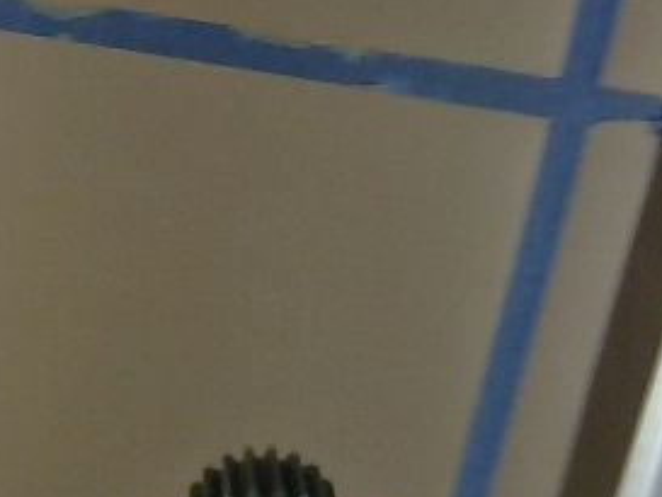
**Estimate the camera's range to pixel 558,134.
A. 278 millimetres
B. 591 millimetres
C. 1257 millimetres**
A. 278 millimetres

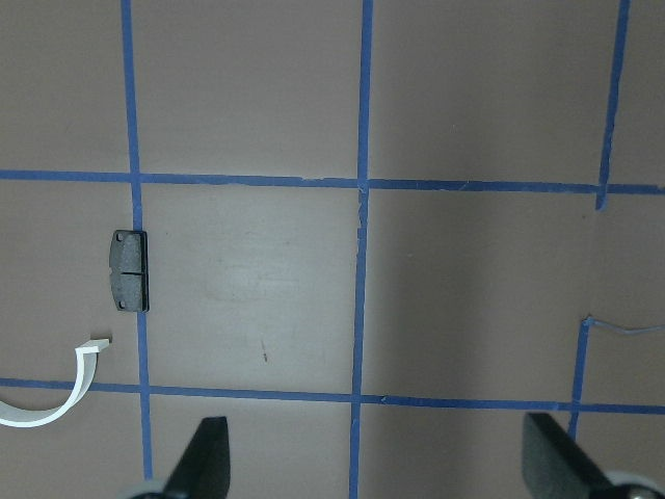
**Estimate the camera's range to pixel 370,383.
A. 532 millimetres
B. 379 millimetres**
A. 532 millimetres

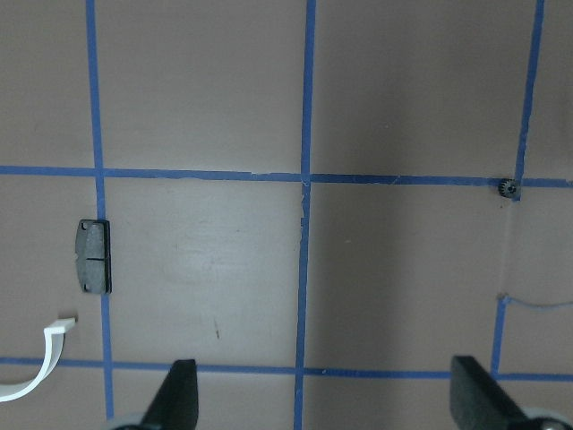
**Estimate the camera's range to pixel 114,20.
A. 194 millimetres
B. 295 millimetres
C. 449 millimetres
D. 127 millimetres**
C. 449 millimetres

